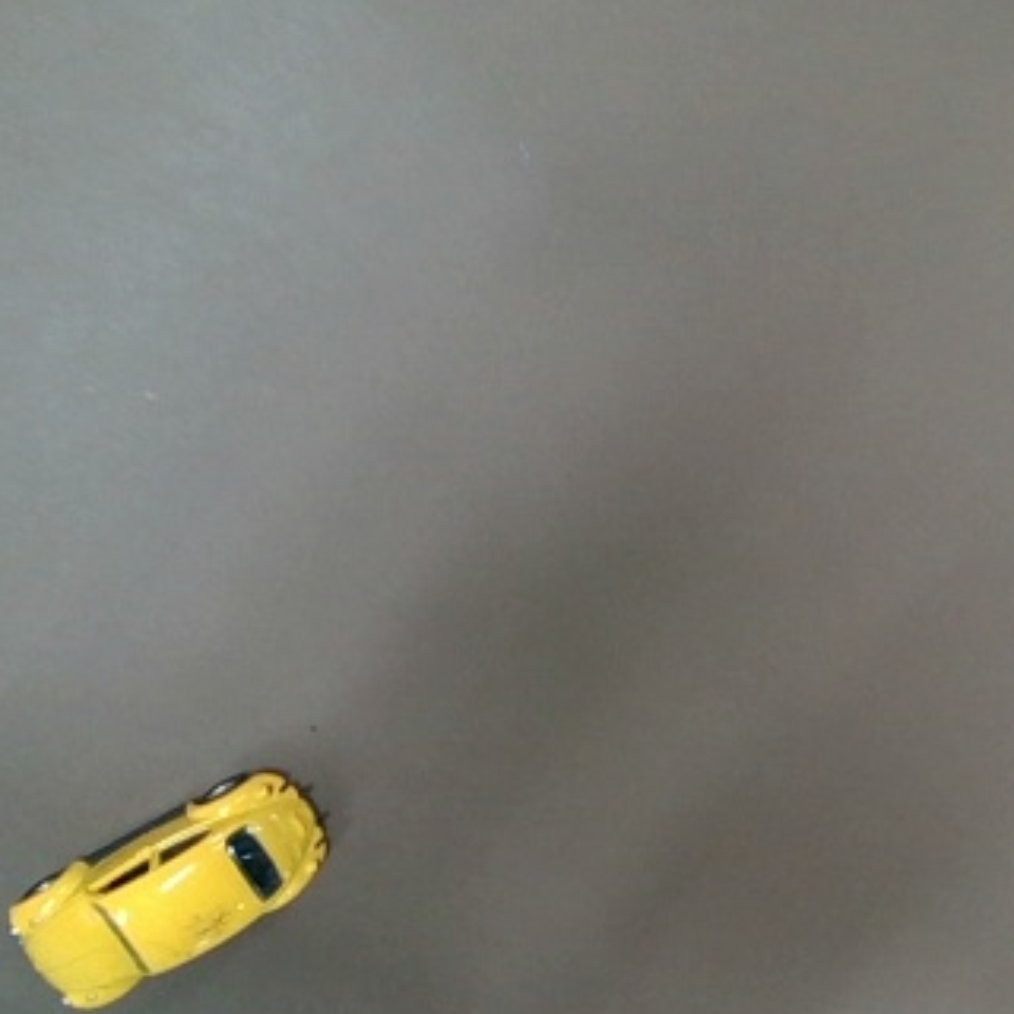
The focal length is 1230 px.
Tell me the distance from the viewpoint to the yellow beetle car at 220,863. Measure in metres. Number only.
0.403
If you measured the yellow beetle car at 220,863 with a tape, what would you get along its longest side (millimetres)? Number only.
104
